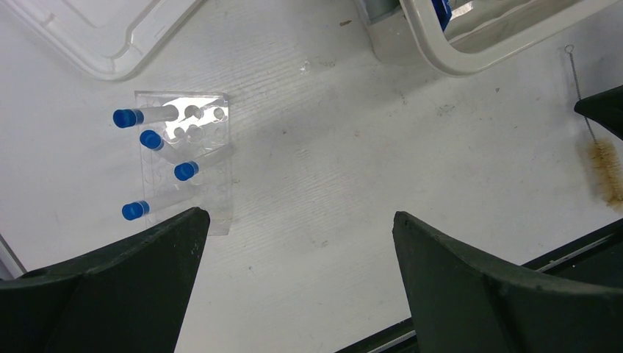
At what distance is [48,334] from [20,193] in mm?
332

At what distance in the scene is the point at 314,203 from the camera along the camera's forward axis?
347 mm

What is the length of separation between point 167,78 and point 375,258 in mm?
292

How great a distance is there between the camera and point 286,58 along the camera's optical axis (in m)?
0.313

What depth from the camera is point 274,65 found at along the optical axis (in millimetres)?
313

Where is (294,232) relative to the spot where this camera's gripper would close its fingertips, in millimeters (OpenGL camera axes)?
(-11, -40, -201)

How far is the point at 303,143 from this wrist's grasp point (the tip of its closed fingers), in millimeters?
191

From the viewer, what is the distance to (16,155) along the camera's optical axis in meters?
0.296

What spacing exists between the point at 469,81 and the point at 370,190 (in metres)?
0.159

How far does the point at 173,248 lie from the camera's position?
11.4cm

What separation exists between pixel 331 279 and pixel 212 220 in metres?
0.150

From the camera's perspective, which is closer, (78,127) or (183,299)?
(183,299)

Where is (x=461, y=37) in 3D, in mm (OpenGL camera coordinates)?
(155, 147, -322)

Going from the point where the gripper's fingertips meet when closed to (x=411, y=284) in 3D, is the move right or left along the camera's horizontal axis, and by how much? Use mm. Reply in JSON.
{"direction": "right", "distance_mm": 44}

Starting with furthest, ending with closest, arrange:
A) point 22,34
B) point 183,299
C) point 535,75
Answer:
point 535,75, point 22,34, point 183,299

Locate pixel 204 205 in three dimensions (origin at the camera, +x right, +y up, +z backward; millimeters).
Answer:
(-109, -26, -328)

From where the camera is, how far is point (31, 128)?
293 millimetres

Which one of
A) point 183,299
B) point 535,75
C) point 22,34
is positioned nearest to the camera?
point 183,299

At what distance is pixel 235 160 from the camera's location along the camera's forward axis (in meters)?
0.326

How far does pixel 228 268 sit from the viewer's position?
348 millimetres

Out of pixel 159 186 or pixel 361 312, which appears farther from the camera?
pixel 361 312

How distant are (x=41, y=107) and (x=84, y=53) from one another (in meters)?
0.065

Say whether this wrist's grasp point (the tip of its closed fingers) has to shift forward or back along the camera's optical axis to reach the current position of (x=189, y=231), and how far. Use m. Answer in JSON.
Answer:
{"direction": "back", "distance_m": 0.021}

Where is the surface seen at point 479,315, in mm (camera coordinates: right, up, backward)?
(39, -31, -73)

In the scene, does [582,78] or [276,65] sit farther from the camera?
[582,78]

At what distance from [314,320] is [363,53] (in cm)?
30.3

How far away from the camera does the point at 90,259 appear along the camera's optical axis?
0.280ft
